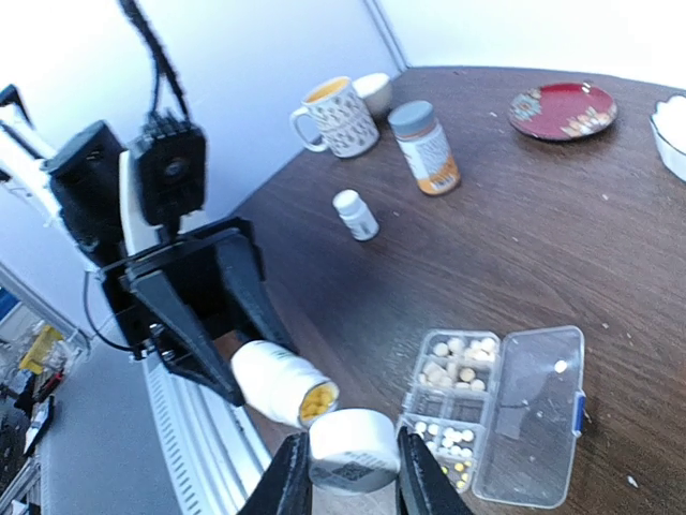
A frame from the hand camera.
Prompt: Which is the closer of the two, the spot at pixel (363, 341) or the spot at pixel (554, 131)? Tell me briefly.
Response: I'd say the spot at pixel (363, 341).

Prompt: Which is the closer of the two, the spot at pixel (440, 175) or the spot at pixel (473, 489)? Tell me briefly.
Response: I'd say the spot at pixel (473, 489).

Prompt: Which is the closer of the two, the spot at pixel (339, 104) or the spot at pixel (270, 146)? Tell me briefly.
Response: I'd say the spot at pixel (339, 104).

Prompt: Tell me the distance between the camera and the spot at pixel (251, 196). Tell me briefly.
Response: I'd estimate 70.3 centimetres.

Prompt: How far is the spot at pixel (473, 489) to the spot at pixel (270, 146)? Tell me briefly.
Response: About 72.0 centimetres.

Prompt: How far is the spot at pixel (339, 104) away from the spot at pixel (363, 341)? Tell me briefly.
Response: The distance is about 37.4 centimetres.

